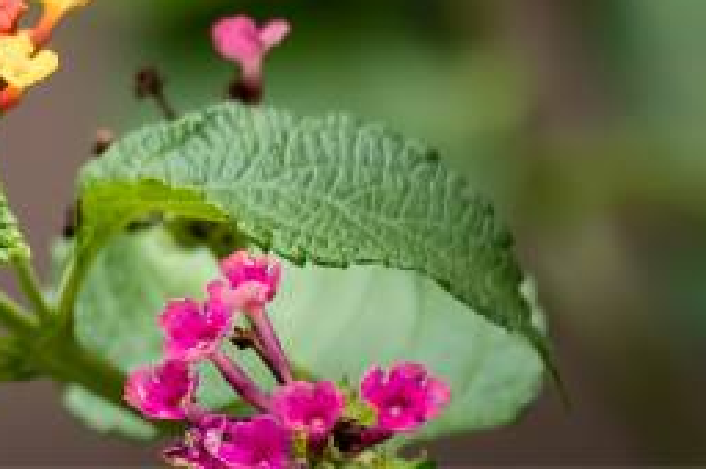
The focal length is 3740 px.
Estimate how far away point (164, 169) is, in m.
0.274
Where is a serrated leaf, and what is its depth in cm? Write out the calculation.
Location: (318, 326)
Opposite edges: (86, 282), (544, 371)
Span in pixels = √((544 − 86)² + (371 − 282)²) = 467 px
True span ≈ 3.9 cm
Depth = focal length × true span ÷ span in pixels = 3740 × 3.9 ÷ 467 = 31.2 cm
